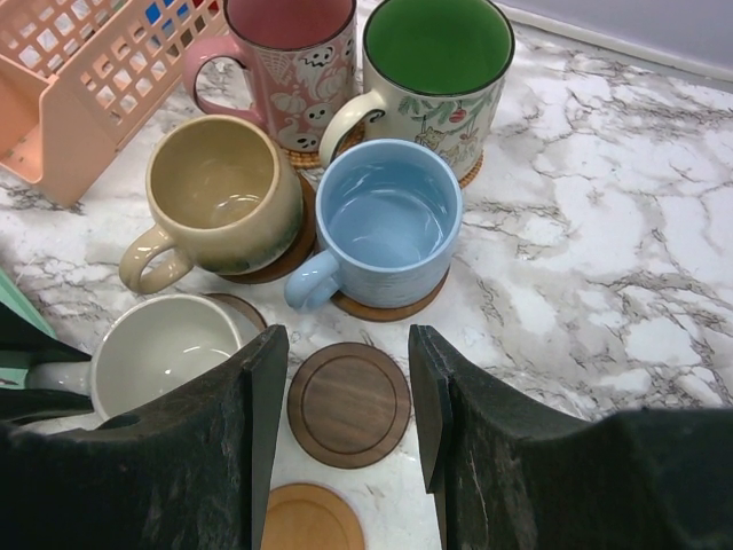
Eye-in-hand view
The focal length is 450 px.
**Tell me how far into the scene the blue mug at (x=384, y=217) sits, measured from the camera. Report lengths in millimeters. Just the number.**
364

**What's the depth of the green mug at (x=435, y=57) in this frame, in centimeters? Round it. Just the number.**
35

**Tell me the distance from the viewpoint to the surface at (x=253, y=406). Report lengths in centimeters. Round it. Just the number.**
10

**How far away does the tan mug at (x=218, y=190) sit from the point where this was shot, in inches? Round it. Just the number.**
14

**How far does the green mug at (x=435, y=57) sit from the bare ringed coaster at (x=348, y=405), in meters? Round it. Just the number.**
0.27

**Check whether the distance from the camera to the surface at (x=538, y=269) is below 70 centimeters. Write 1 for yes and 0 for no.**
1

